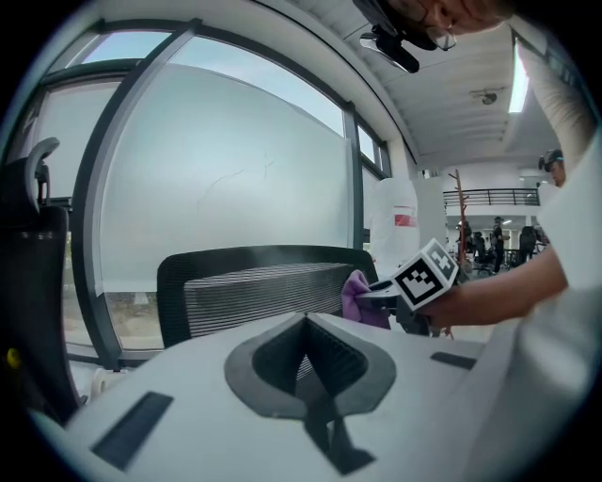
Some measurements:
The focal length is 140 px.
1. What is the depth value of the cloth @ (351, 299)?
28.9 centimeters
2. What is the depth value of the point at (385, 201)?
65.7 centimeters
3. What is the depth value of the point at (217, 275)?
20.7 centimeters
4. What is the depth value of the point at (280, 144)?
81.3 centimeters
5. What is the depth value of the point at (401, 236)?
62.3 centimeters
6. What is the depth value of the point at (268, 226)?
78.8 centimeters
